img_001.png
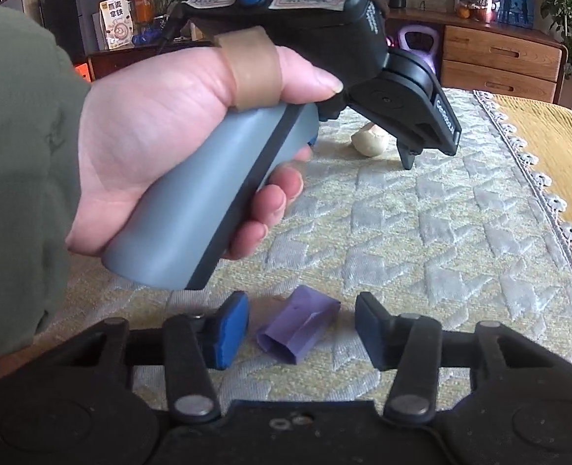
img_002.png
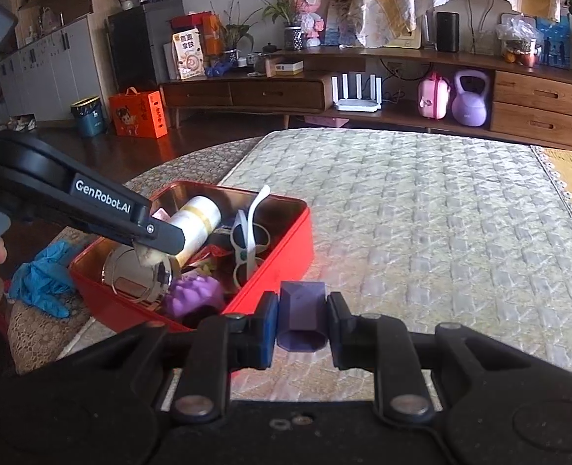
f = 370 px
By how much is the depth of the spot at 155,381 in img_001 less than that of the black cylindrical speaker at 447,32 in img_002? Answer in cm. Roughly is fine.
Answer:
137 centimeters.
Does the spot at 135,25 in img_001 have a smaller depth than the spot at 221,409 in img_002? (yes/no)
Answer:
No.
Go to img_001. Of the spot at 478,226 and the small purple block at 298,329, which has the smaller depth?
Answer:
The small purple block at 298,329.
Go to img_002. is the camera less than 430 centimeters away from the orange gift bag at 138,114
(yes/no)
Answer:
Yes.
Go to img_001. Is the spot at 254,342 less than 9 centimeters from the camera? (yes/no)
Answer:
No.
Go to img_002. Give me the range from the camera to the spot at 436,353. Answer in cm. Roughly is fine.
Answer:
Roughly 8 centimeters.
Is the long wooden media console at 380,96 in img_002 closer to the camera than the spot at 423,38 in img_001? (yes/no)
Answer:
No.
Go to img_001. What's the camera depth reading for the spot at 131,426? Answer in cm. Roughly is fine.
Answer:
Roughly 5 centimeters.
